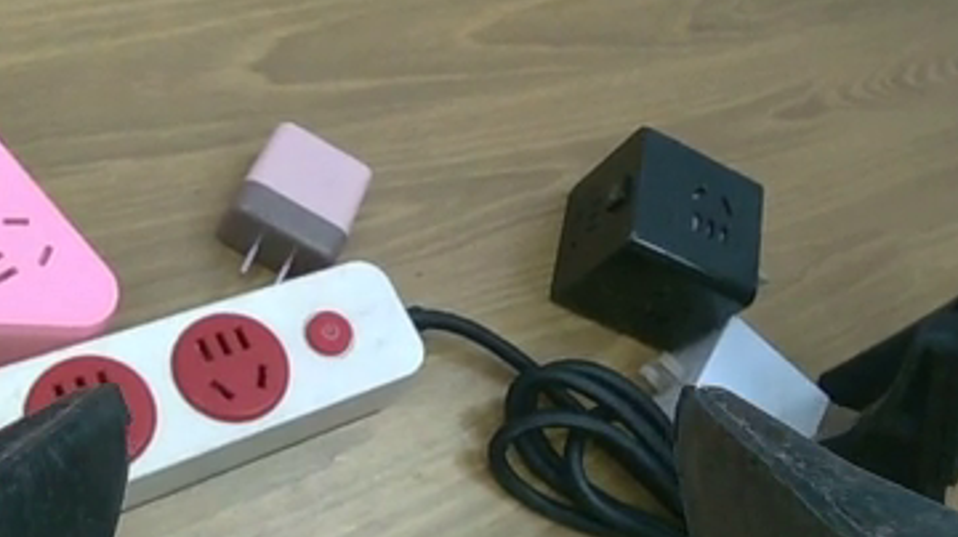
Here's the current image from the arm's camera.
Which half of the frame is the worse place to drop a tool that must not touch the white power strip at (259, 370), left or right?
left
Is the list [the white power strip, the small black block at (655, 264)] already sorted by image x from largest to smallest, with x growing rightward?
no
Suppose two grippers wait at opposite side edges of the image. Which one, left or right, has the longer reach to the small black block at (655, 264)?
left
